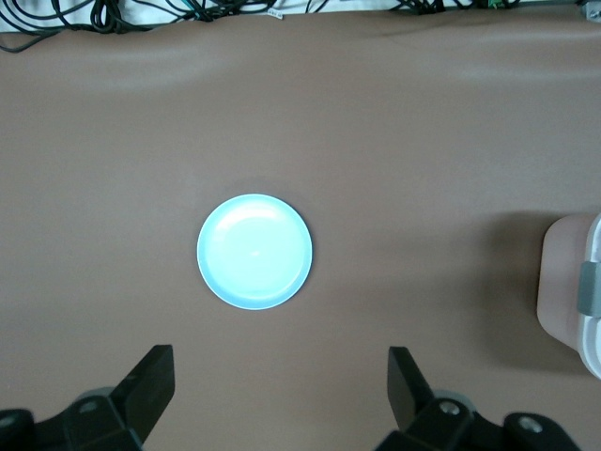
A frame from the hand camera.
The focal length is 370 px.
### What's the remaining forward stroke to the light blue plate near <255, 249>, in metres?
Around 0.430 m.

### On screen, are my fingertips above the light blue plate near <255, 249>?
Nope.

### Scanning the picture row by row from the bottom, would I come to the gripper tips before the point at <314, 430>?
Nope.

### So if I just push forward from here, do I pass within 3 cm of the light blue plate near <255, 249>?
Nope.

